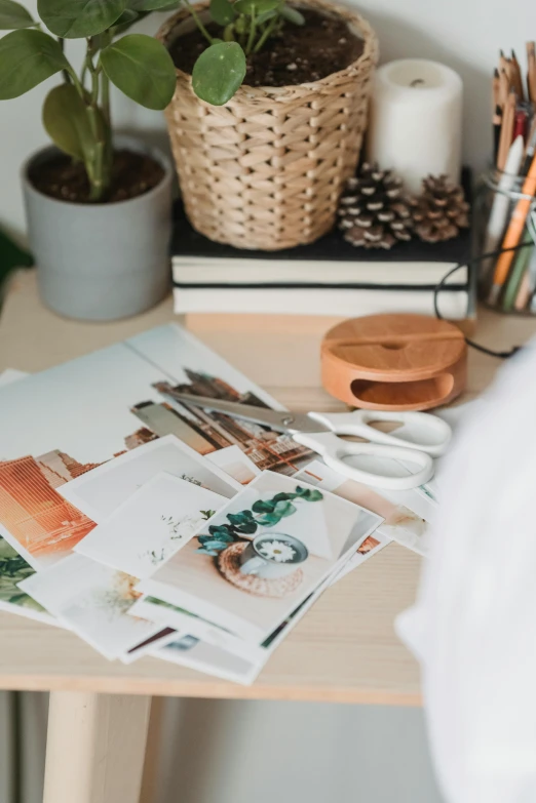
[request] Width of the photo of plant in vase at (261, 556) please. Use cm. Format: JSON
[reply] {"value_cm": 8.6}
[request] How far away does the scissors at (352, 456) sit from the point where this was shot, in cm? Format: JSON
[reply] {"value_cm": 100.8}
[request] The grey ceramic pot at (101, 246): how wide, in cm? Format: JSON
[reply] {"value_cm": 11.9}
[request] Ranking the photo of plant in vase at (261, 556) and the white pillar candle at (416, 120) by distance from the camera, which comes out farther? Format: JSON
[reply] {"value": "white pillar candle"}
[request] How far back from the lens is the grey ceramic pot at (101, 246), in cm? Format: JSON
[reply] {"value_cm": 110.8}
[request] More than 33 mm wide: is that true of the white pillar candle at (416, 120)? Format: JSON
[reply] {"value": true}
